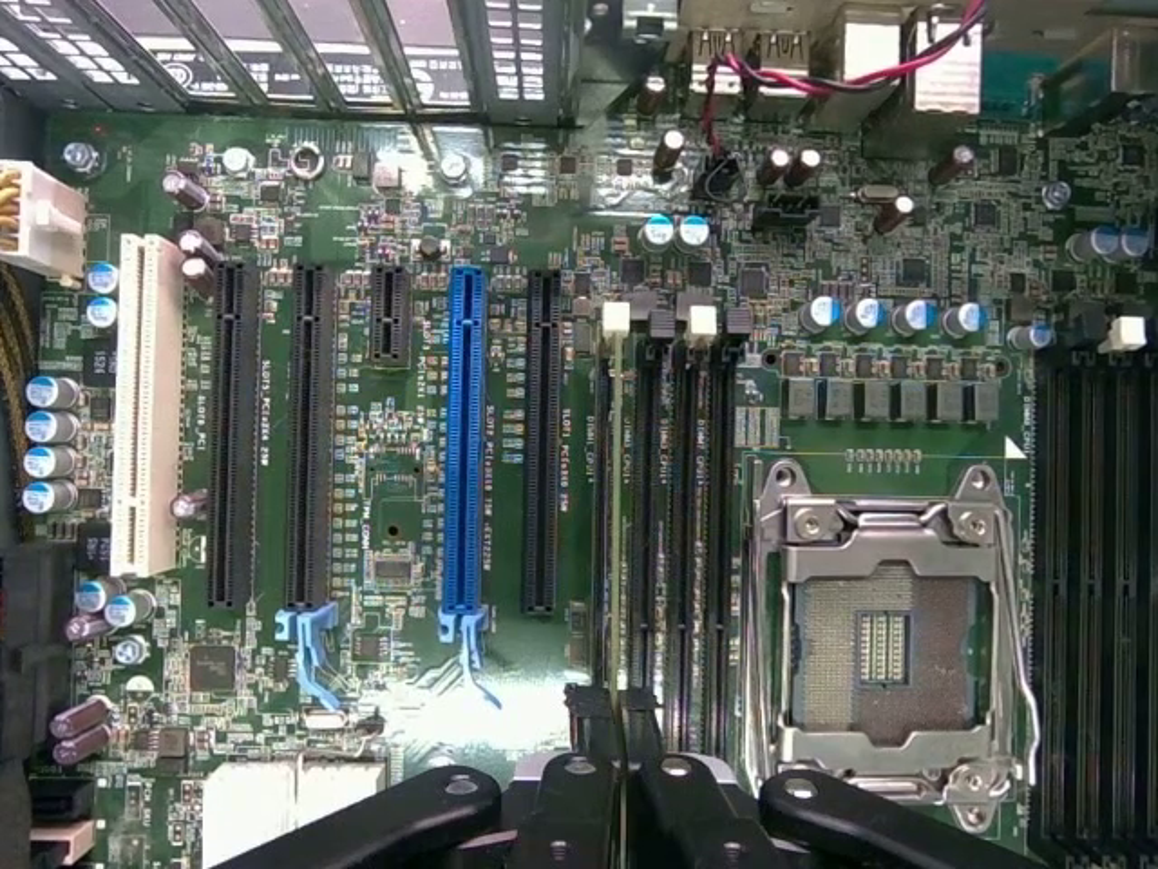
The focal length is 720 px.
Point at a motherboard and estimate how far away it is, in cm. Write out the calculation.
Location: (520, 415)
Edge pixels: (47, 491), (1037, 491)
Size in pixels = 1037 - 47 = 990 px
True size ≈ 27.0 cm
Depth = focal length × true size / size in pixels = 720 × 27.0 / 990 = 19.6 cm
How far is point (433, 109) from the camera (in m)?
0.192
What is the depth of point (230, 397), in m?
0.190
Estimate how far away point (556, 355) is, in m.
0.195
